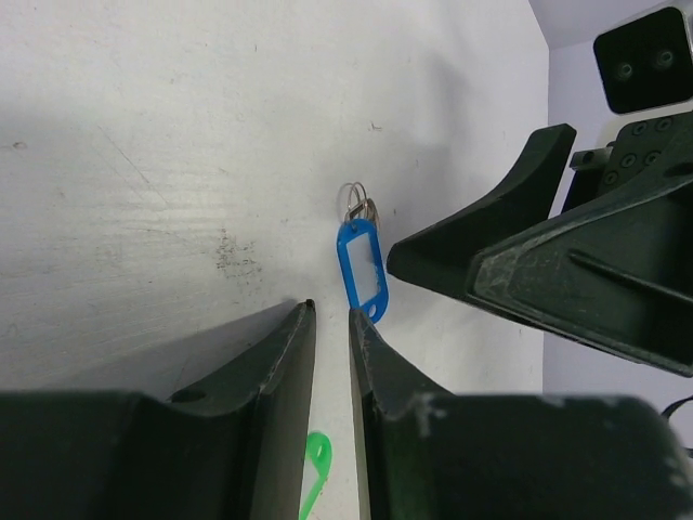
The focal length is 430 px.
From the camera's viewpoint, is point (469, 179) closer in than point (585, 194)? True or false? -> False.
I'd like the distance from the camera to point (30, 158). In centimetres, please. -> Looks like 8.4 cm.
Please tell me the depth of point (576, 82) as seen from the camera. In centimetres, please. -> Close to 64.8 cm.
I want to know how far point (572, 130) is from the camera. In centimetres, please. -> Close to 20.8 cm.
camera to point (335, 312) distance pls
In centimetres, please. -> I'd say 17.5 cm.
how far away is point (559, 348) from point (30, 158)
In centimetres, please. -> Estimated: 74.7 cm.
